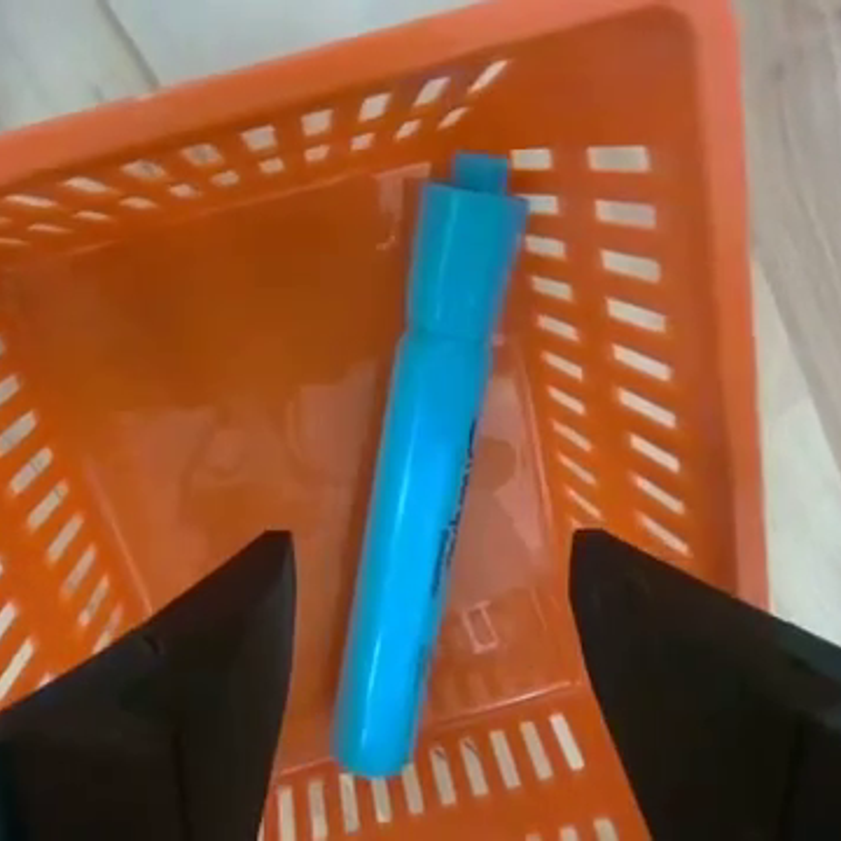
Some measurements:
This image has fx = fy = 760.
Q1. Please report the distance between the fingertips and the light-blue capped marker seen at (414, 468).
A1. That's about 2.4 cm.

